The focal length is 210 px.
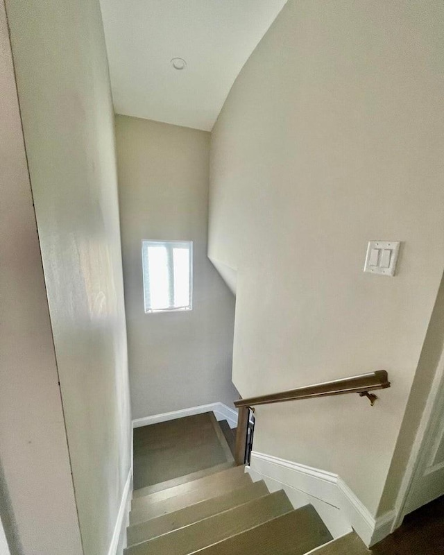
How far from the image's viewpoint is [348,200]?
0.90m

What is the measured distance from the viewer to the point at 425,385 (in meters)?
0.74

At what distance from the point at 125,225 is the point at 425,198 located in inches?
108

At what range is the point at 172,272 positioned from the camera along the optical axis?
119 inches

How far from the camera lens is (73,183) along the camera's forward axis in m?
0.69

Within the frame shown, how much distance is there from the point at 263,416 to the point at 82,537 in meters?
1.43

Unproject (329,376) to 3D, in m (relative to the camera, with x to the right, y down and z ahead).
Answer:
(0.54, 0.49, 1.05)

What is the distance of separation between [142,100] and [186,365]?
342cm

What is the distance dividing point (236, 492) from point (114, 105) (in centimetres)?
373

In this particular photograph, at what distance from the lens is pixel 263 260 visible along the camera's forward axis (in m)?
1.56

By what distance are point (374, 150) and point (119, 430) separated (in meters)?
2.25

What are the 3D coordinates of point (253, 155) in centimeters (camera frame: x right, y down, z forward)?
(25, -97, 167)

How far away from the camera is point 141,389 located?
3141mm

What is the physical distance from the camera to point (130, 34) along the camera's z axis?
151 cm

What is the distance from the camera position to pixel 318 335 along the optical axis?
3.61ft

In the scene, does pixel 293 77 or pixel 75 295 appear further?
pixel 293 77

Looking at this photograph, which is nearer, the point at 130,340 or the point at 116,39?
the point at 116,39

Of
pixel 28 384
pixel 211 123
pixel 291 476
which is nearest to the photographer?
pixel 28 384

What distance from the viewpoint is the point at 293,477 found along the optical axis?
1308 mm

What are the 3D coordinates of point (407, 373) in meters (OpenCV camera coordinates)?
(0.64, 0.33, 0.73)

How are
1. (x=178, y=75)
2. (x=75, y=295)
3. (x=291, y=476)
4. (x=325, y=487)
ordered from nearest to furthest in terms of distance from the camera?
(x=75, y=295)
(x=325, y=487)
(x=291, y=476)
(x=178, y=75)

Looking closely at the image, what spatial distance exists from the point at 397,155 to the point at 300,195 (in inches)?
19.5

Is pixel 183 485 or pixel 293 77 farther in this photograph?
pixel 183 485
